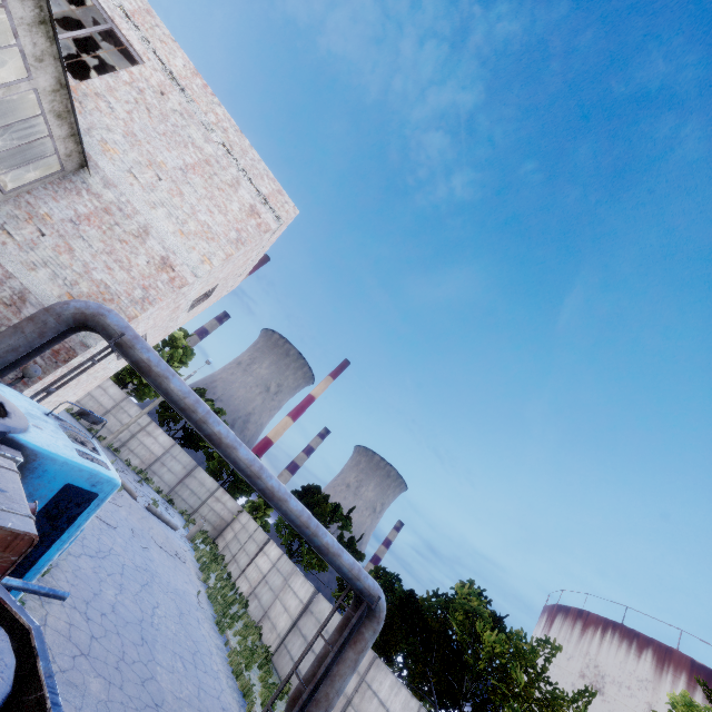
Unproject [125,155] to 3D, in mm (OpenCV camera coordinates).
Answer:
(-6783, -5901, 10461)

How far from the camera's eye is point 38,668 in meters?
2.38

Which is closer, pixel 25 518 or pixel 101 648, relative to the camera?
pixel 25 518

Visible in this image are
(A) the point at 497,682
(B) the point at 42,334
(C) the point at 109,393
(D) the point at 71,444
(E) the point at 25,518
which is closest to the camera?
(E) the point at 25,518

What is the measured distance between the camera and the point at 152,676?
930cm

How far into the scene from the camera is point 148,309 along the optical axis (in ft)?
34.0

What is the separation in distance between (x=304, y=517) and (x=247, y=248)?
9.02 m

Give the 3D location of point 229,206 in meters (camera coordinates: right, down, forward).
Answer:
(-4.22, -5.00, 11.89)

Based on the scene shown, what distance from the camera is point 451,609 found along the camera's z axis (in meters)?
15.3

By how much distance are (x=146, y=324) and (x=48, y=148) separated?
5292 mm

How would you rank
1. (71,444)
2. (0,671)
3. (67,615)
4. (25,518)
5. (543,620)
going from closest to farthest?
(0,671) < (25,518) < (71,444) < (67,615) < (543,620)

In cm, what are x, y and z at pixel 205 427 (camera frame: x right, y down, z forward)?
(-374, 178, 884)

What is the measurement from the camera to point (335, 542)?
1036 cm

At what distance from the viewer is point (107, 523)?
15281 millimetres

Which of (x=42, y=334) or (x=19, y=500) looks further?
(x=42, y=334)

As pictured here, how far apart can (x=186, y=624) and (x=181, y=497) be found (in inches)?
825

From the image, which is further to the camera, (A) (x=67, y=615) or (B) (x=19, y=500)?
(A) (x=67, y=615)

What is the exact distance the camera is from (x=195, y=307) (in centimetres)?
1720

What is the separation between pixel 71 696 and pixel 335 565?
5977mm

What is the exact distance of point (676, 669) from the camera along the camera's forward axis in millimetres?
52344

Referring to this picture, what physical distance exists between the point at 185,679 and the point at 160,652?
3.44 feet

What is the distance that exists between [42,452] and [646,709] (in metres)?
81.6

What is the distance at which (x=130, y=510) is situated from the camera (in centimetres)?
2016
